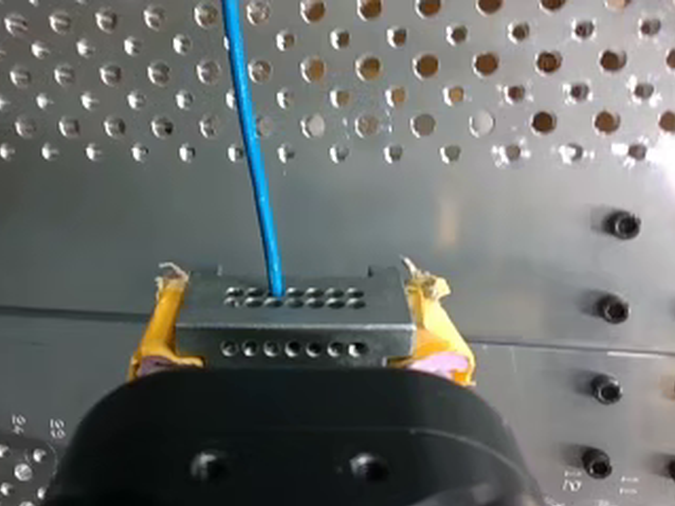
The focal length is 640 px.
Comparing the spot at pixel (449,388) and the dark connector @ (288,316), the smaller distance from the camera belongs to the spot at pixel (449,388).
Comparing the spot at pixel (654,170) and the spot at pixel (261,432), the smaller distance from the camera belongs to the spot at pixel (261,432).
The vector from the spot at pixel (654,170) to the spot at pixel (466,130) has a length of 64 mm.
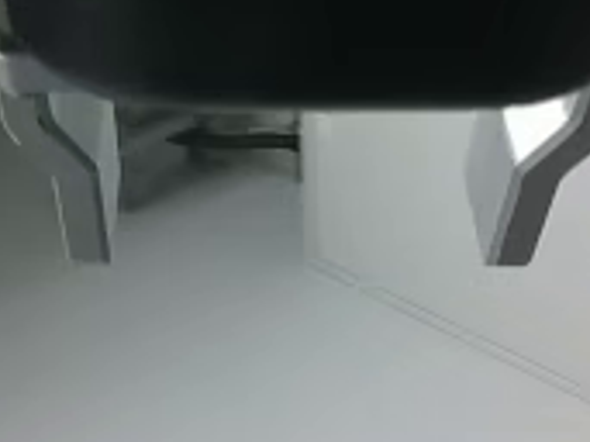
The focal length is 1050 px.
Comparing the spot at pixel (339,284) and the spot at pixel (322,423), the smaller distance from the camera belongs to the spot at pixel (322,423).
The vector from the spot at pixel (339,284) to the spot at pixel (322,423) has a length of 346 mm.
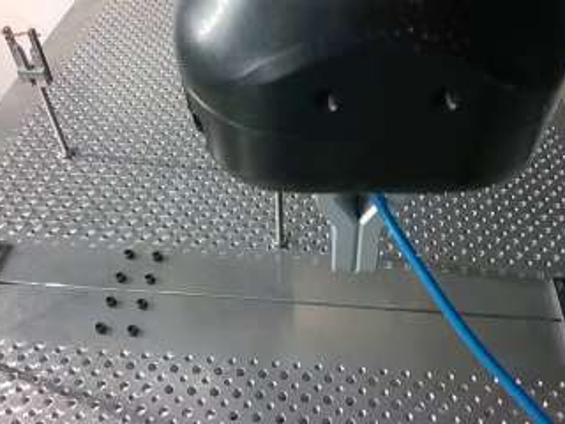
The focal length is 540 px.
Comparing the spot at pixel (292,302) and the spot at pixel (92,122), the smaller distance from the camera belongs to the spot at pixel (292,302).
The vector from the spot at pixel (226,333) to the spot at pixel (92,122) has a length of 382 mm.
